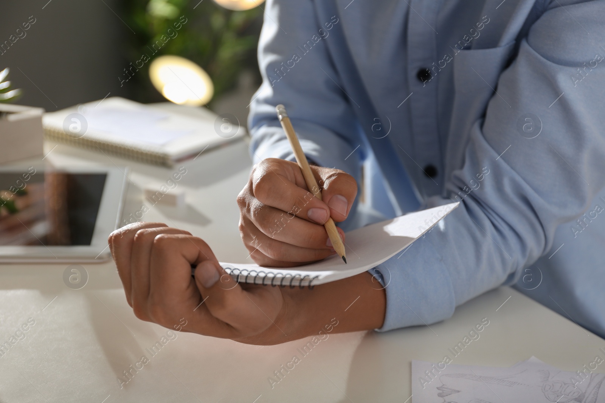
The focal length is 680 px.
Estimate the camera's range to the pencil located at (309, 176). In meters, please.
0.594 m, roughly.

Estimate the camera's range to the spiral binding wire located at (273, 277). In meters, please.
0.500 m, roughly.

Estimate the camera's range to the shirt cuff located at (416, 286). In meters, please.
0.590 m, roughly.

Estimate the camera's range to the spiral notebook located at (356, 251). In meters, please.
0.553 m, roughly.

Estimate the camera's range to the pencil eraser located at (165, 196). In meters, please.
0.803 m, roughly.

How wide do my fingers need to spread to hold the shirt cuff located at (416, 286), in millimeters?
Approximately 65 mm.

